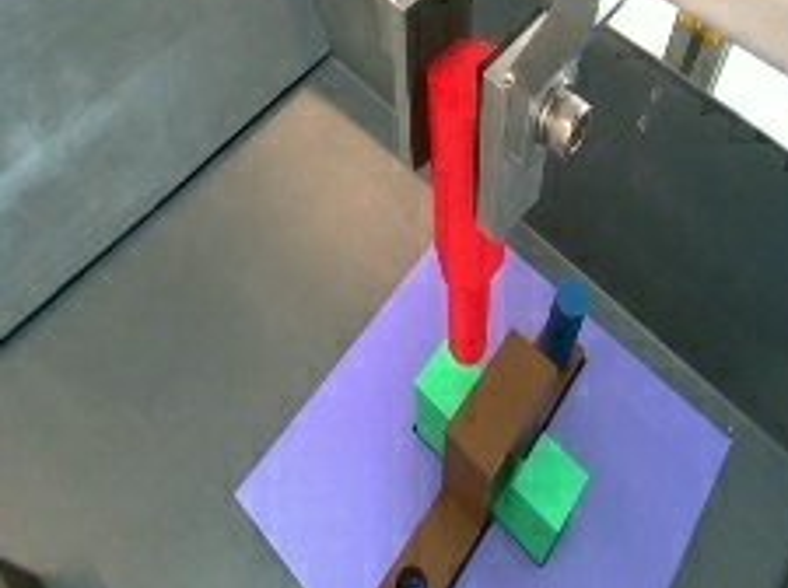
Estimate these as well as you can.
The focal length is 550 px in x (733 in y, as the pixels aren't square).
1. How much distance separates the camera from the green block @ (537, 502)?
28.7 centimeters
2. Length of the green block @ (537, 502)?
5.5 centimeters
